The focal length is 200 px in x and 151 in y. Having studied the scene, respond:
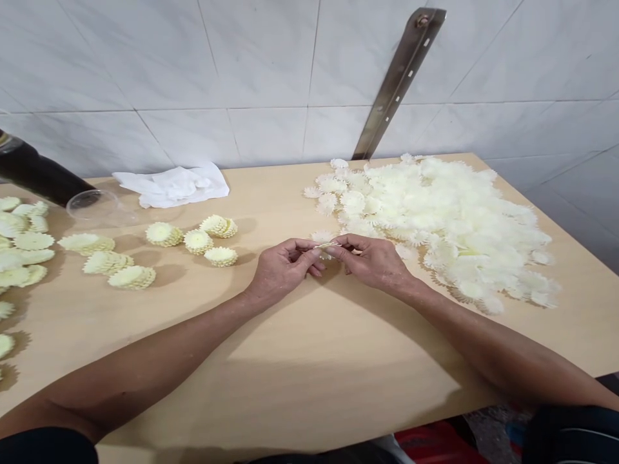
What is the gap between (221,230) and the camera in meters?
0.335

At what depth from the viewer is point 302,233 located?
0.391m

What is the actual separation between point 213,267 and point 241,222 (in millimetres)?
121

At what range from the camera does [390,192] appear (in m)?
0.396

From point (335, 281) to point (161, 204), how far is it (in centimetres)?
38.6

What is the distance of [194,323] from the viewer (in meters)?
0.234

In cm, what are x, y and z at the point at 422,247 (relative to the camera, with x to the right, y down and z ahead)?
(20.6, 3.9, 38.6)

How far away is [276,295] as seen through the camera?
10.21 inches

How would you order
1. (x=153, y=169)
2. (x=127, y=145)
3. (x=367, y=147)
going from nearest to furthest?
(x=127, y=145) < (x=153, y=169) < (x=367, y=147)

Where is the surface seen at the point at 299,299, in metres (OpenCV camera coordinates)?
(-0.016, 0.141, 0.316)

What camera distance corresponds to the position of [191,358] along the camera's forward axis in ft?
0.728

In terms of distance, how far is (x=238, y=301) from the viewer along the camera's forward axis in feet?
0.835

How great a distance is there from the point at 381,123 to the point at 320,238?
0.362 m

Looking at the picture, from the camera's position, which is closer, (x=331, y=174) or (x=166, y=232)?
(x=166, y=232)

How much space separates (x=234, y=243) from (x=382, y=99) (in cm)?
46.5

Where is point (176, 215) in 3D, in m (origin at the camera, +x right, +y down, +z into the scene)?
(-0.259, -0.042, 0.379)

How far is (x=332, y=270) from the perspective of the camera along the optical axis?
0.344 metres

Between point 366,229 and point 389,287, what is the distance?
0.146 metres

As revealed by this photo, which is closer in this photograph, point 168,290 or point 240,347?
point 240,347

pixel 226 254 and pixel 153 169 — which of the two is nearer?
pixel 226 254

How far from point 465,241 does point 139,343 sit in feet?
1.704

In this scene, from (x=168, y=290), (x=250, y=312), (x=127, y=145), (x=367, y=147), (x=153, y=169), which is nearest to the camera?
(x=250, y=312)

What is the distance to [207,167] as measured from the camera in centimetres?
45.5
